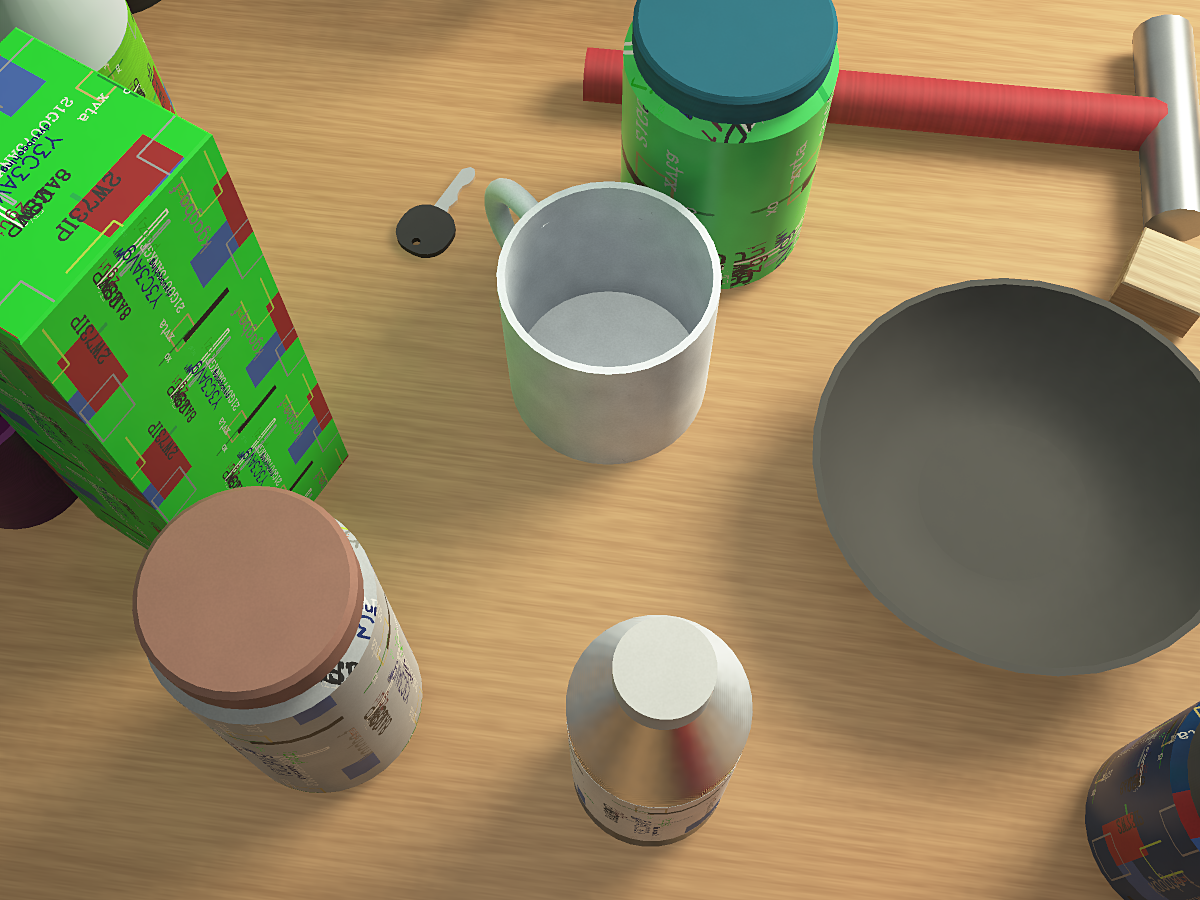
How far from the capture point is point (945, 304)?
1.825ft

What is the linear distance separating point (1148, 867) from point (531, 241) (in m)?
0.319

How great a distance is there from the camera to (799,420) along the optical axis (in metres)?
0.574

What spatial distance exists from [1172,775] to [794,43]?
0.930 feet

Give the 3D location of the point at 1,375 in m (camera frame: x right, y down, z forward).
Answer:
(-0.177, -0.022, 0.398)

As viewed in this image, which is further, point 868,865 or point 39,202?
point 868,865

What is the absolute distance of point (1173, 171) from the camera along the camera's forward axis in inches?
23.46

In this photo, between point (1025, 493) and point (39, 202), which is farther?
point (1025, 493)

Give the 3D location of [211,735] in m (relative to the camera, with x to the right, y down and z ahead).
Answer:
(-0.150, 0.110, 0.519)

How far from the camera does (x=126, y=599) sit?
0.542 metres

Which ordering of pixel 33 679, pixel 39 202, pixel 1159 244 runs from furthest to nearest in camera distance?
pixel 1159 244 → pixel 33 679 → pixel 39 202

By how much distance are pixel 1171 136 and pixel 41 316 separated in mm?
488

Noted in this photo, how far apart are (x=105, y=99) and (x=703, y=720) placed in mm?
245

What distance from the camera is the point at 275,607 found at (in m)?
0.394

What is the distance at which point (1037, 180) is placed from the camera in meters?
0.625

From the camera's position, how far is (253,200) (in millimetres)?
621

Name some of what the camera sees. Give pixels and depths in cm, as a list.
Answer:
- hammer [1035,114]: 61.2 cm
- key [433,221]: 61.3 cm

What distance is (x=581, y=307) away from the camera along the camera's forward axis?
1.945ft
